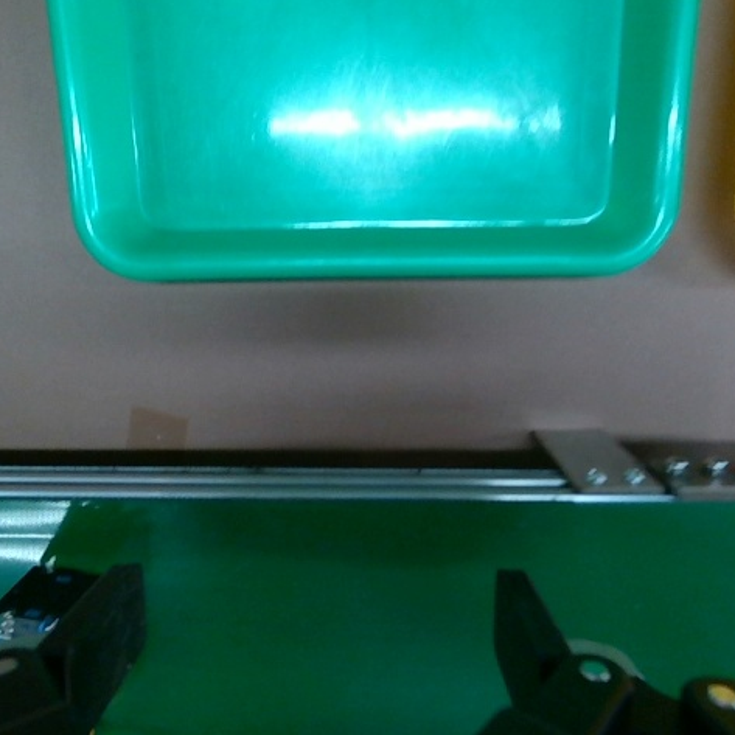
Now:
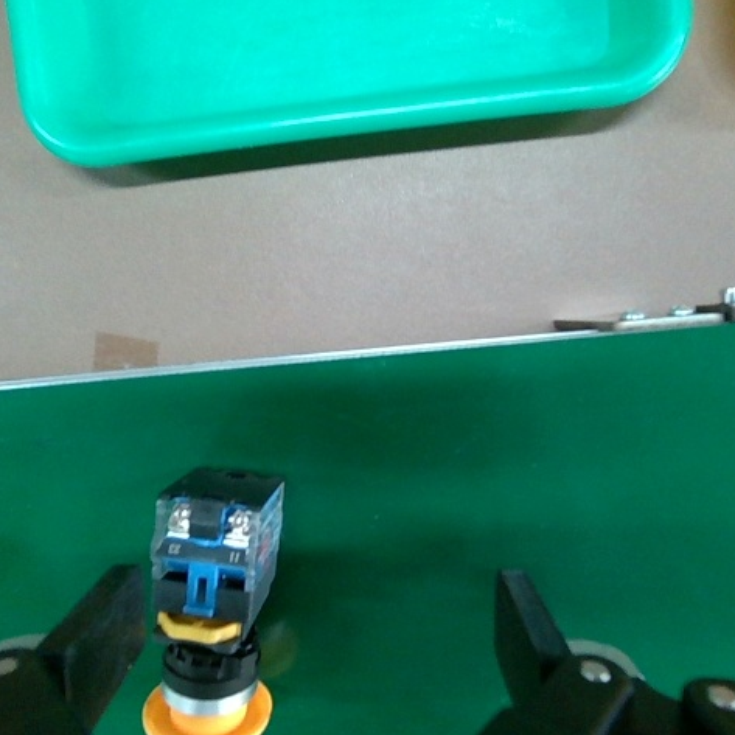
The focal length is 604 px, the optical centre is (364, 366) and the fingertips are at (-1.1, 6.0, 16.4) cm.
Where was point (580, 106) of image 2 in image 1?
[576, 272]
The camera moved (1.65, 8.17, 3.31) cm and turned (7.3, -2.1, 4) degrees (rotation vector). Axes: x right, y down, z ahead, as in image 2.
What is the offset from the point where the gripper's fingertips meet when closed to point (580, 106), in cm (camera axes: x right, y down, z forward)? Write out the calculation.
Match in image 1: (576, 272)
Lens distortion: small
Corrected for the turn = (576, 272) rotated by (-7.3, 2.1, -4) degrees = (594, 334)
Shift in y = 334 - 106 = 228 px
Pixels from centre = 334 - 366 = -32 px
Depth = (focal length * move down - pixels from centre * move ahead) / shift = (604 * 8.17 - (-32) * 3.31) / 228 = (4934.68 - (-105.92)) / 228 = 5040.6 / 228 = 22.1 cm
Right of the camera = (x - centre x) * depth / focal length = (580 - 364) * 22.1 / 604 = 7.9 cm
Down from the camera = (y - centre y) * depth / focal length = (106 - 366) * 22.1 / 604 = -9.5 cm
From the fingertips = (right, down, depth) - fingertips = (7.9, -9.5, 22.1) - (-1.1, 6.0, 16.4) = (9.0, -15.5, 5.7) cm
Would the fingertips close on that exact spot? no
